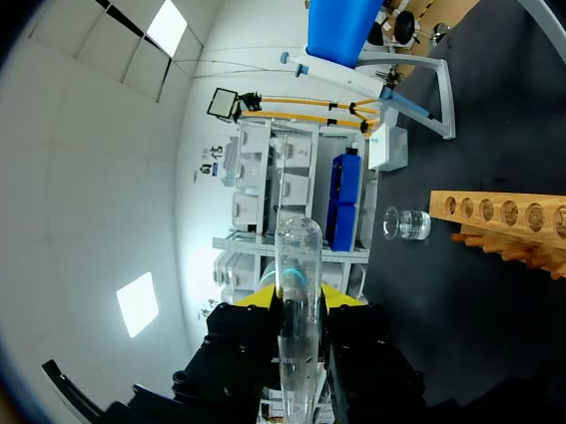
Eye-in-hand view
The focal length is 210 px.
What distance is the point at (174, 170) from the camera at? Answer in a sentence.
From the lens, the point at (174, 170) is about 94.1 inches away.
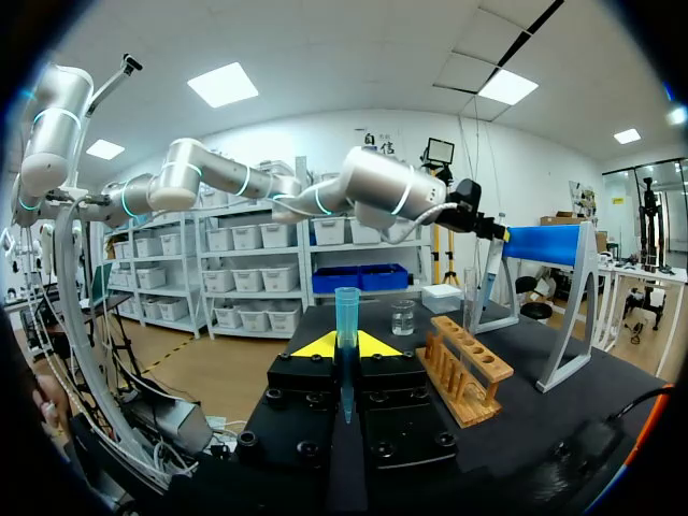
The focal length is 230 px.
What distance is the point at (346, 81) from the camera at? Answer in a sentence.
From the lens, the point at (346, 81) is about 73.2 inches away.
